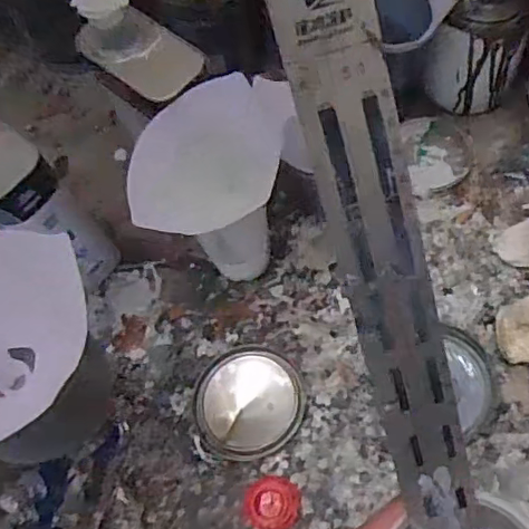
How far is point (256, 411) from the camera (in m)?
0.56
